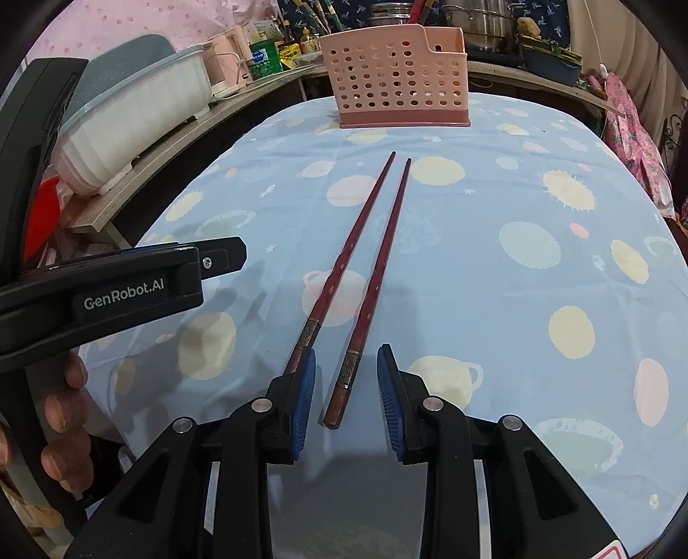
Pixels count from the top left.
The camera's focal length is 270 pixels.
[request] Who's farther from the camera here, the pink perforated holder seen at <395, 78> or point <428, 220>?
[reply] I'd go with the pink perforated holder seen at <395, 78>.
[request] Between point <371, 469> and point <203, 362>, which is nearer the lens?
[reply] Should be point <371, 469>.
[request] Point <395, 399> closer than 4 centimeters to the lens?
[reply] No
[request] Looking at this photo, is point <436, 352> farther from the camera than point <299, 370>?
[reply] Yes
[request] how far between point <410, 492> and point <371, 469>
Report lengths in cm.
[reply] Looks like 2.1 centimeters.
